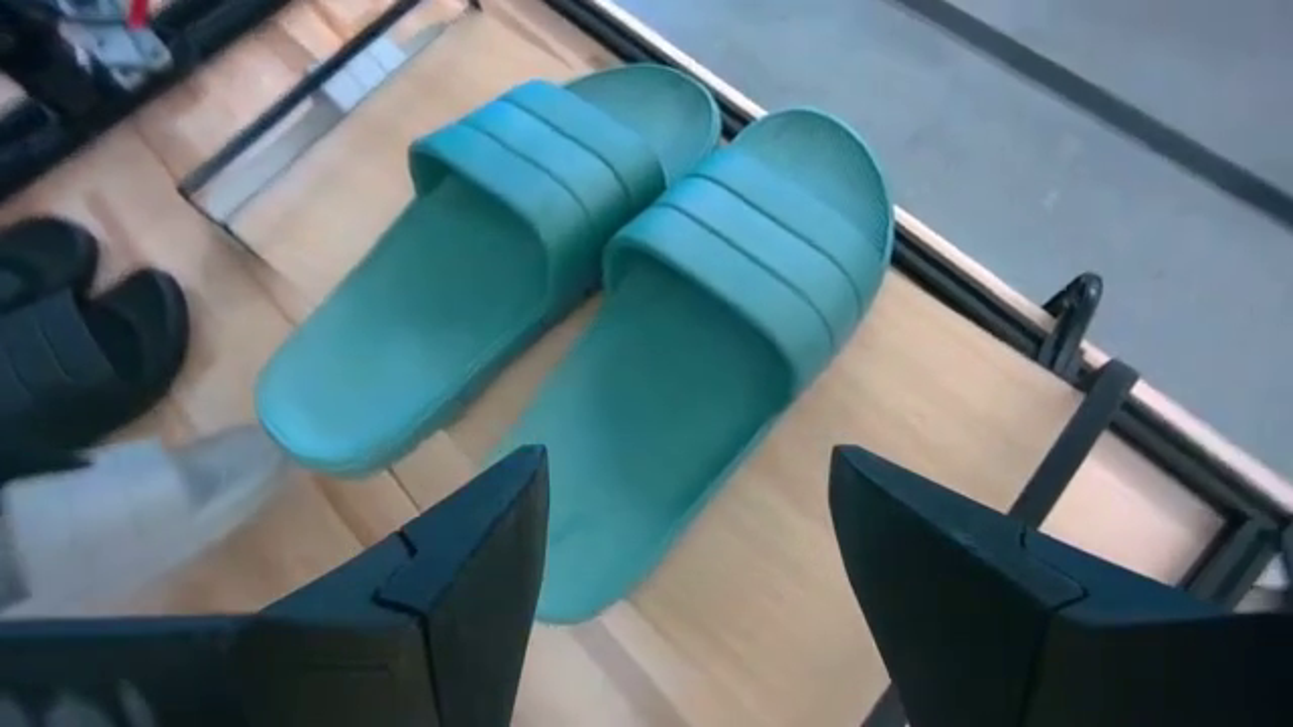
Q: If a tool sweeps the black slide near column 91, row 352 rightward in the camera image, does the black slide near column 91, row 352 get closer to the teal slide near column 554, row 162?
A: yes
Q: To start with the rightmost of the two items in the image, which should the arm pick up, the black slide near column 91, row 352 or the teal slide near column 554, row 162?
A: the teal slide
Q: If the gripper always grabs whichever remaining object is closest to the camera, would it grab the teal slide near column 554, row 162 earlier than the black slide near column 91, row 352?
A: yes
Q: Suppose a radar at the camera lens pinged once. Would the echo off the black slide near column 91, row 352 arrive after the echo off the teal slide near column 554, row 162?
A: yes
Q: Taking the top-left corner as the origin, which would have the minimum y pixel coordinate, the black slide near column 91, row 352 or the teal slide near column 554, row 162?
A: the teal slide
